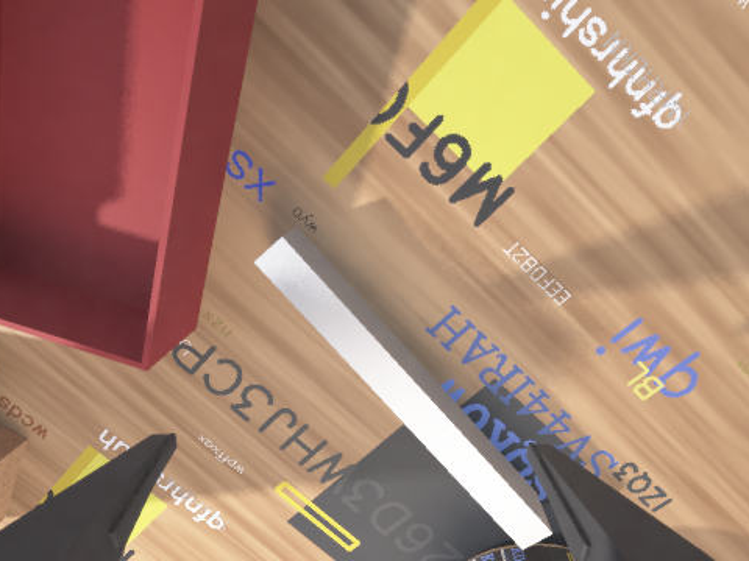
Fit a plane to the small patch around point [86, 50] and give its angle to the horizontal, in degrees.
~0°

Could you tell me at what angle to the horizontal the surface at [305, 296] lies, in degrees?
~0°

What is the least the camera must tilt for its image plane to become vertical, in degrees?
~73°

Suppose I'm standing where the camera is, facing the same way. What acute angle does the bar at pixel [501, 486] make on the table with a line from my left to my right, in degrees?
~49°

